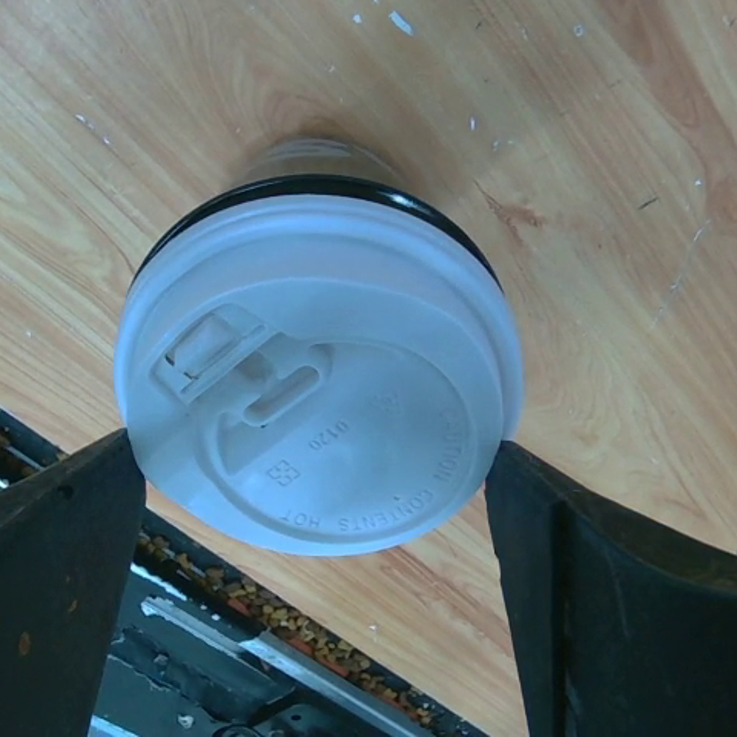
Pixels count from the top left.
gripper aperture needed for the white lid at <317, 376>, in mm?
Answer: roughly 83 millimeters
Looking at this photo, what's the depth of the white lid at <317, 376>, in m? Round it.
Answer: Depth: 0.13 meters.
